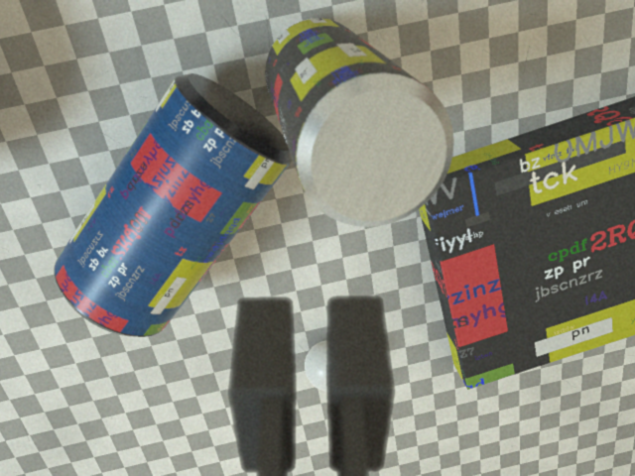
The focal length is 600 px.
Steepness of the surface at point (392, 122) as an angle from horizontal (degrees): 0 degrees
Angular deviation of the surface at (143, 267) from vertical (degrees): 86 degrees
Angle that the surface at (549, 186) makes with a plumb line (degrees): 90 degrees
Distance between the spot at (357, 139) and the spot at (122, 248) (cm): 14 centimeters
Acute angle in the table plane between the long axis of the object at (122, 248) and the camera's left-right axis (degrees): 52 degrees
